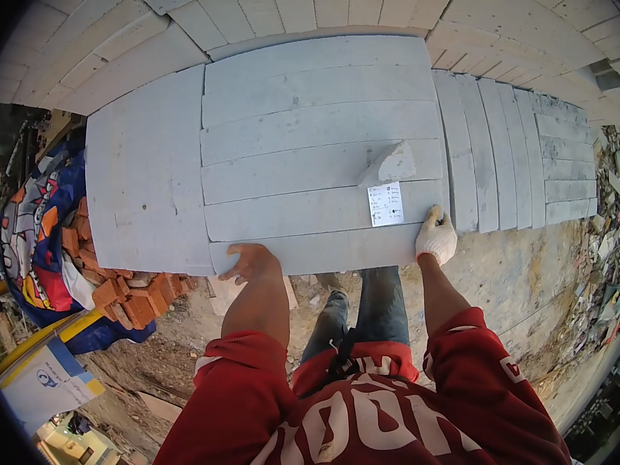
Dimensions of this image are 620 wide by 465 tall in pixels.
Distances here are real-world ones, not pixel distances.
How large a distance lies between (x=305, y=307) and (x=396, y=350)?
102.6 centimetres

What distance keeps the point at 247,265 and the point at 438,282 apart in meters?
0.43

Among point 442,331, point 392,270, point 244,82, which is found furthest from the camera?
point 392,270

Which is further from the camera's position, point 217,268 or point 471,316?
point 217,268

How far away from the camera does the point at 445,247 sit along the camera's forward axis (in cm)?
49.4

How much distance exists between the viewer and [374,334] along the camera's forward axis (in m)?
0.56

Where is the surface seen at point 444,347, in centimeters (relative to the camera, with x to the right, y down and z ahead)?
(17.2, 15.4, 24.9)

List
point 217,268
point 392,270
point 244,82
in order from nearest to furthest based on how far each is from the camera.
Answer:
point 244,82, point 217,268, point 392,270

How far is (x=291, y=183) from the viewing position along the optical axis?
54.4 centimetres

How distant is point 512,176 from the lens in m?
0.65

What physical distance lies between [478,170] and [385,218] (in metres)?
0.48

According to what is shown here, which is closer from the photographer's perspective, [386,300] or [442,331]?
[442,331]

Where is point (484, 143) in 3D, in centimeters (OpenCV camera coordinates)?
(62.2, -31.6, 64.0)

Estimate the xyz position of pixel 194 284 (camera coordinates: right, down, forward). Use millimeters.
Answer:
(-846, 381, 1558)

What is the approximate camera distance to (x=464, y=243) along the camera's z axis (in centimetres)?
127.3

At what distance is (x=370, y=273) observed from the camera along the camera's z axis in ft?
2.37

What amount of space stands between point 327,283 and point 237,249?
0.88 m

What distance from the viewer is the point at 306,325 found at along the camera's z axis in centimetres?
150.9

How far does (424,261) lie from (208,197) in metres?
0.55

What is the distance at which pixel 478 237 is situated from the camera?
1.24m

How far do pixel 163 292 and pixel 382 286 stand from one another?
1.39 metres

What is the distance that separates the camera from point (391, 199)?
52.2cm

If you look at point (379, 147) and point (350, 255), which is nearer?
point (379, 147)
